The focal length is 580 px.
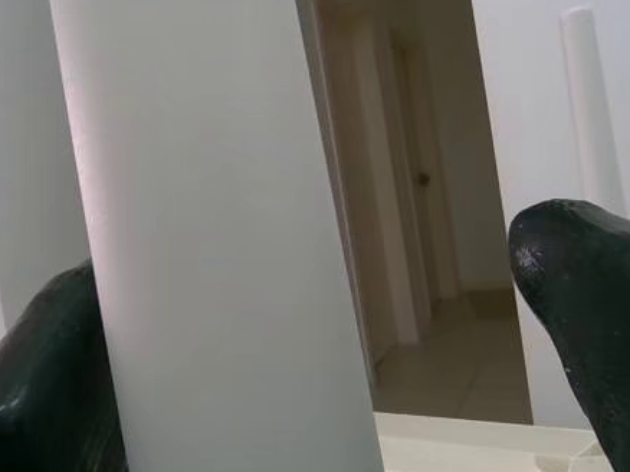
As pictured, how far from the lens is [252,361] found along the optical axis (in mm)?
68

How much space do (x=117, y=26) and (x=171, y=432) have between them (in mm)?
48

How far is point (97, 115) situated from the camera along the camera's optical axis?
0.07m

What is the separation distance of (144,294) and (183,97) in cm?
2.3

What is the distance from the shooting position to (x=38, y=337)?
66 millimetres

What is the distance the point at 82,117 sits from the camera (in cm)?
7.1

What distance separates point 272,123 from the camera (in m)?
0.07

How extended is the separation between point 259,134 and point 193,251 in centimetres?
1.5

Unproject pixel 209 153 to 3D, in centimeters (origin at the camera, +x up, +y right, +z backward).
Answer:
(1.0, -1.2, -6.6)

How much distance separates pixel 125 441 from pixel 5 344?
18mm

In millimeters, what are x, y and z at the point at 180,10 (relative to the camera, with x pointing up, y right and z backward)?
(26, -16, -66)

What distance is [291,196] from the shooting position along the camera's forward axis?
69 mm

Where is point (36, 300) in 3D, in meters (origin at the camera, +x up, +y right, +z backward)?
(-0.008, -0.035, -0.073)

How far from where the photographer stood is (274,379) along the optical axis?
2.70 inches

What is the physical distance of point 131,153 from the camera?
0.223 ft

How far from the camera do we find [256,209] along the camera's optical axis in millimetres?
67
